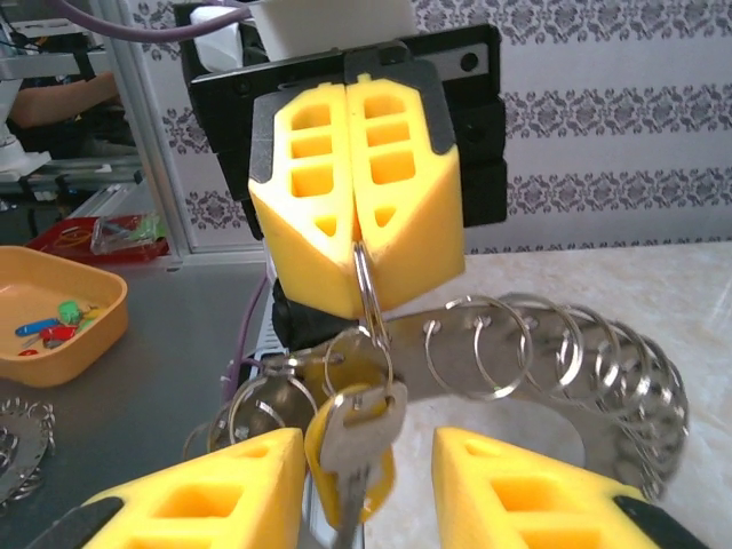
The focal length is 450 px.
Prompt: Along the viewing direction, how far away is the keys at (x=357, y=442)? A rough figure will do. Tell me briefly.
Response: The keys at (x=357, y=442) are at a depth of 4 in.

Prompt: In this picture, how far from the camera is point (x=692, y=364)? A rough figure will do. Use a full sentence.
Response: From where the picture was taken, point (x=692, y=364) is about 21 in away.

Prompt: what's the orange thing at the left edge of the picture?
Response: it's an open plastic bin with a few small colorful items inside.

Prompt: Estimate the distance from the camera to point (x=687, y=55). A rough figure will do. Tell me briefly.
Response: In camera coordinates, point (x=687, y=55) has a depth of 25 in.

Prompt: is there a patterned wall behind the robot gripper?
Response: yes, there is

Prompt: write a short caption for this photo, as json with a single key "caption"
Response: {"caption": "yellow robot grippers working with a key on a metal ring"}

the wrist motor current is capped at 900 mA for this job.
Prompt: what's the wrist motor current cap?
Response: 900 mA

